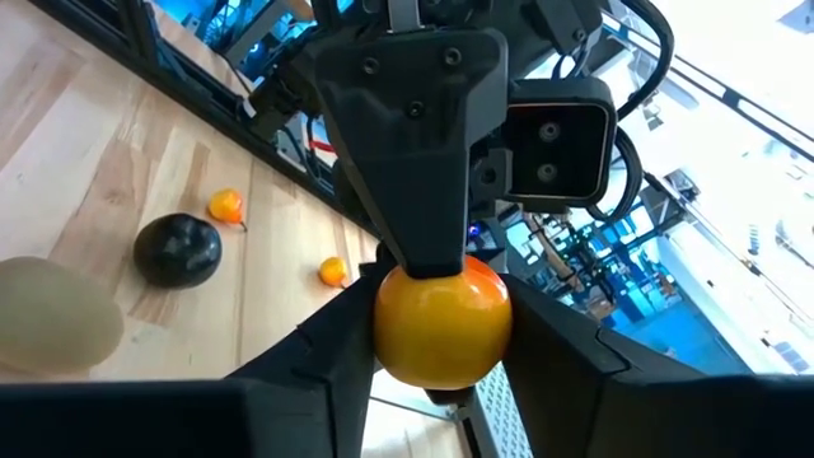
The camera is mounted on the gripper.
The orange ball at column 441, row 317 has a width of 30 millimetres.
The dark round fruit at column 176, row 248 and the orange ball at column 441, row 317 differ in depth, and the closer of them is the orange ball.
